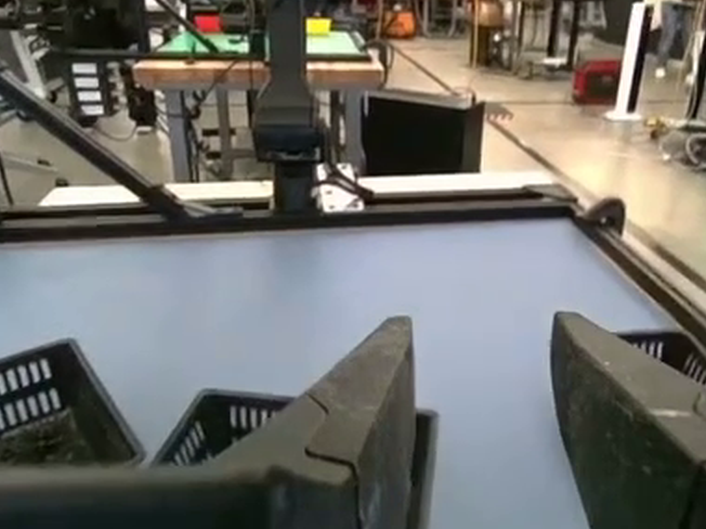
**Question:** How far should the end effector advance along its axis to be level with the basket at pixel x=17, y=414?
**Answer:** approximately 25.5 centimeters

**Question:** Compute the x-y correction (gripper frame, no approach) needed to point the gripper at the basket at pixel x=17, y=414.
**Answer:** left: 29.4 centimeters; down: 20.1 centimeters

